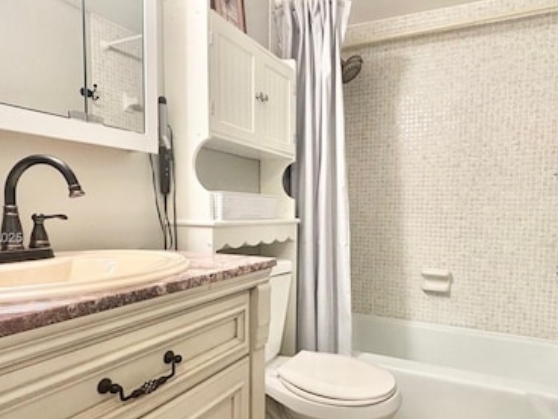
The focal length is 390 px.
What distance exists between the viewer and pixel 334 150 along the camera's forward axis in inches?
72.9

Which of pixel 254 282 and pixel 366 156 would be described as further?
pixel 366 156

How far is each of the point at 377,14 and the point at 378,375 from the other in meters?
2.05

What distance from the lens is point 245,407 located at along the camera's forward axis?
0.95m

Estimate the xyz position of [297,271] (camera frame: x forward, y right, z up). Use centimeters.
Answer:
(186, 10, -31)

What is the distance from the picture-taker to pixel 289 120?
5.74 ft

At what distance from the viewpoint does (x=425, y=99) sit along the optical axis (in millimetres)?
2316

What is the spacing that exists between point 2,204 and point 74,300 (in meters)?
0.53

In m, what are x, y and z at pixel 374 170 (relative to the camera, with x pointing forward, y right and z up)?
(2.48, 0.63, 0.24)

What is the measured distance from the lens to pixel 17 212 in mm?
905

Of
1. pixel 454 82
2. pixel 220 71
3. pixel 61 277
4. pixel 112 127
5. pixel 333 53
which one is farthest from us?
pixel 454 82

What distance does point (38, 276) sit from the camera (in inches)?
34.7

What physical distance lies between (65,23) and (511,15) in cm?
203

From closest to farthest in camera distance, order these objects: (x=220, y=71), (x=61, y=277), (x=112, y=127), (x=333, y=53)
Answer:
(x=61, y=277) → (x=112, y=127) → (x=220, y=71) → (x=333, y=53)

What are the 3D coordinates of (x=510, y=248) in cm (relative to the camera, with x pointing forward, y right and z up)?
(206, 130, -22)

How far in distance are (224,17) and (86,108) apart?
717 mm

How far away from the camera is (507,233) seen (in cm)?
207

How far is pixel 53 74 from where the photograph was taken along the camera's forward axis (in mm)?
1070

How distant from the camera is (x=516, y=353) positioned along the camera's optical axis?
77.7 inches

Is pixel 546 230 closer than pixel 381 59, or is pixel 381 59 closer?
pixel 546 230

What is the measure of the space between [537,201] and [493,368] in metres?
0.95

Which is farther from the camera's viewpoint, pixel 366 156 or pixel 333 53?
pixel 366 156

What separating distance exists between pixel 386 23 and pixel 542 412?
2207 mm
